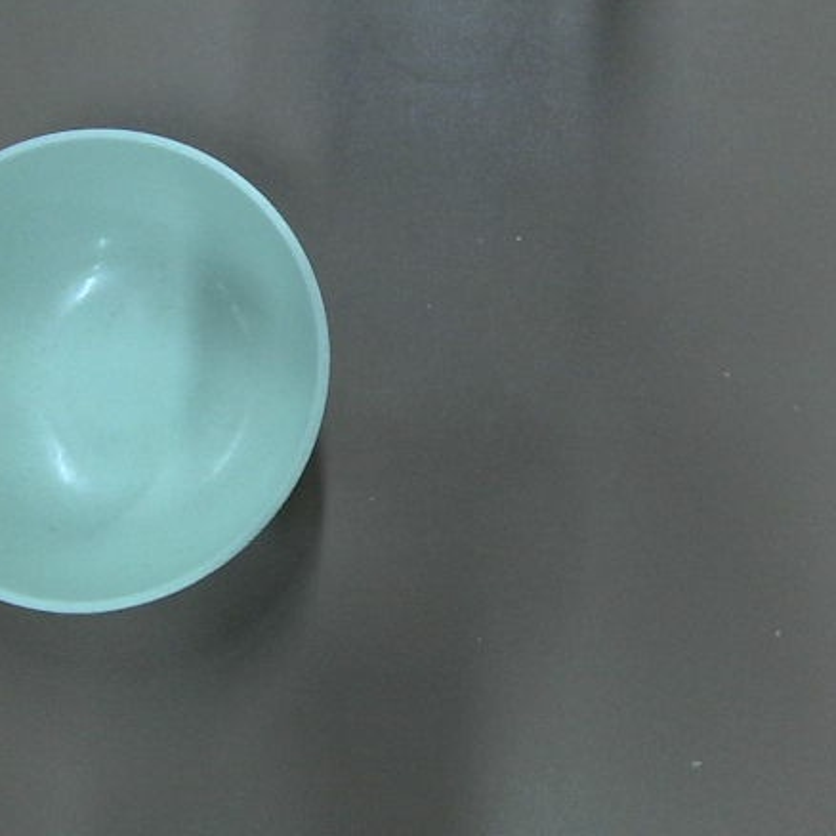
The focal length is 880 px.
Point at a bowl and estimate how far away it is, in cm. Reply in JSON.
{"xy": [90, 350], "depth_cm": 29.5}
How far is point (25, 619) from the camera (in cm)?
29.1
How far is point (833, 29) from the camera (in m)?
0.301
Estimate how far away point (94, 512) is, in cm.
28.4
